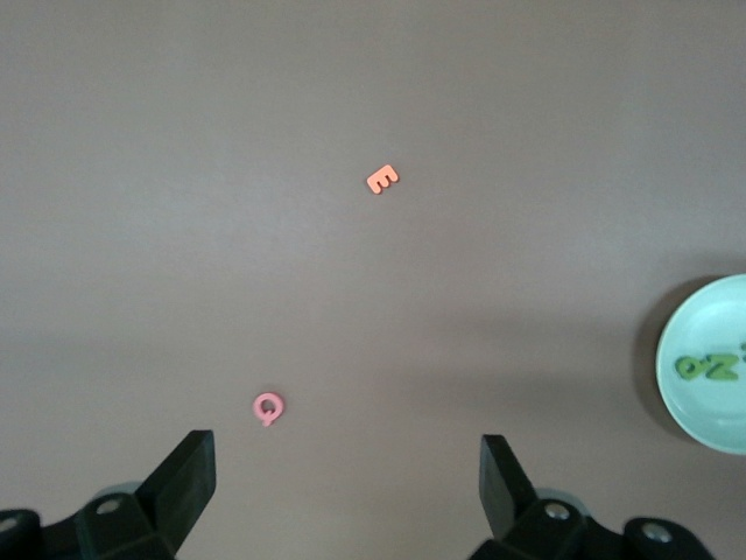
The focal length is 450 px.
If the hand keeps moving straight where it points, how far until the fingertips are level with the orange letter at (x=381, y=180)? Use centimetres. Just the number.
35.5
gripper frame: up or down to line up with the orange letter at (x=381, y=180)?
up
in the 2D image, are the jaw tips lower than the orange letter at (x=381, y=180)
yes
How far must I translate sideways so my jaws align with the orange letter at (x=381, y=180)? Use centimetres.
right 1.5
